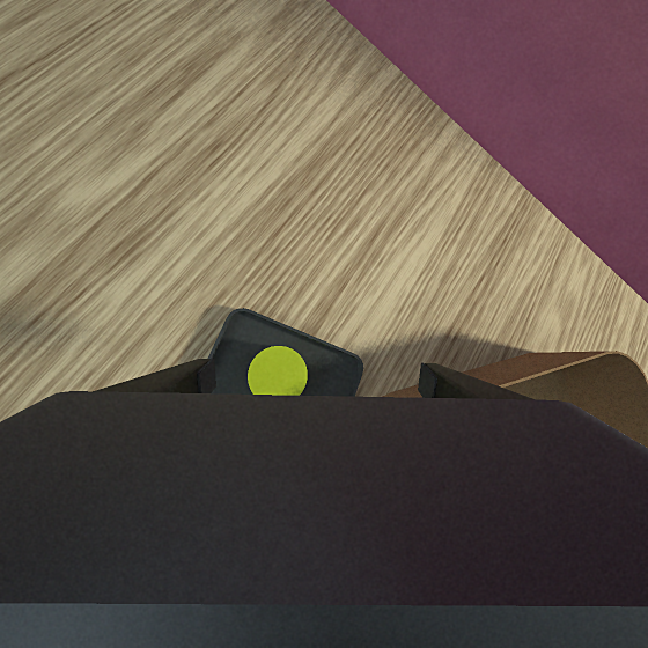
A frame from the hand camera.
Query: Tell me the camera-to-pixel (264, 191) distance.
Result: Roughly 24.2 cm.
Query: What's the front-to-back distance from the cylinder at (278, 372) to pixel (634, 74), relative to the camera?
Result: 11.4 cm behind.
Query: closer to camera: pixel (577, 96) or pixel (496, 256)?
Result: Pixel (496, 256) is nearer.
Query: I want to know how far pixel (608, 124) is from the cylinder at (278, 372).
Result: It's about 53.2 cm.
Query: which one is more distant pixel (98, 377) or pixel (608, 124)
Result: Pixel (608, 124).
